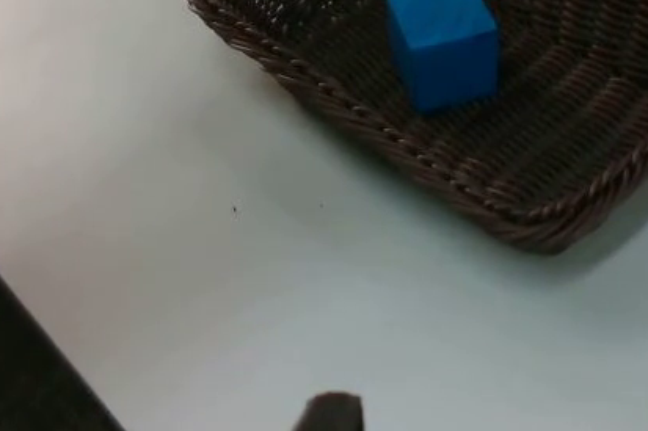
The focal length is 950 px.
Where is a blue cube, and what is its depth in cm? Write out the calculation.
Pixel: (441, 39)
Endpoints: (394, 56), (498, 30)
Apparent size = sqrt((498 - 394)^2 + (56 - 30)^2) = 107 px
Actual size ≈ 6.1 cm
Depth = focal length * actual size / apparent size = 950 * 6.1 / 107 = 54.2 cm
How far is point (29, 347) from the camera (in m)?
1.281
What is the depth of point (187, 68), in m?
0.602
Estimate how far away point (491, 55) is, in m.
0.524
